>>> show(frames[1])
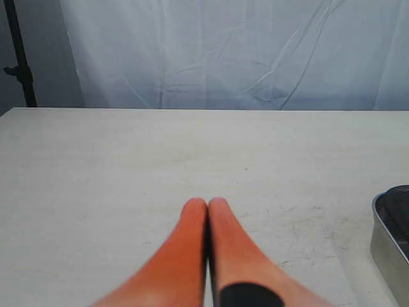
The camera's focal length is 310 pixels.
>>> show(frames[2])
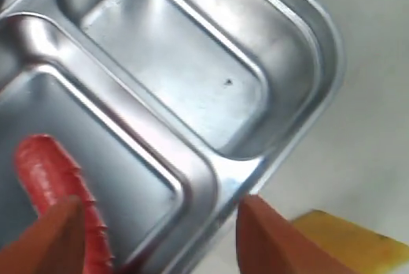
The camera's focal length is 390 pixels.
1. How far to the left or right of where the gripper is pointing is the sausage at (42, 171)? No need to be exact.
0.06m to the left
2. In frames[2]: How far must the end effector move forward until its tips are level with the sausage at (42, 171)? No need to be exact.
0.08m
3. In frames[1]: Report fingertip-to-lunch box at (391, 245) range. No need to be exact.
0.25m
